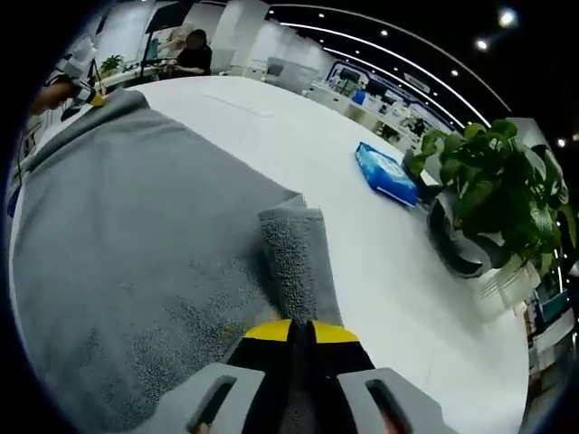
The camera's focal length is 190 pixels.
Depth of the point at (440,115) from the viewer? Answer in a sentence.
Relative to the camera, the point at (440,115) sits at a depth of 375.4 centimeters.

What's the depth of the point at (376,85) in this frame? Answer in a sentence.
Relative to the camera, the point at (376,85) sits at a depth of 395.9 centimeters.

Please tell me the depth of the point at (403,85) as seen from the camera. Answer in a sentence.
The z-distance from the camera to the point at (403,85) is 383.4 centimeters.

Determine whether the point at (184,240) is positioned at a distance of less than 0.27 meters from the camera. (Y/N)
Y

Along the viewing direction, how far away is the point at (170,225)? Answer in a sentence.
In camera coordinates, the point at (170,225) has a depth of 13.0 centimeters.

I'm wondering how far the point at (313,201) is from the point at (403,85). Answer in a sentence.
Between the point at (403,85) and the point at (313,201), the distance is 652.9 centimeters.

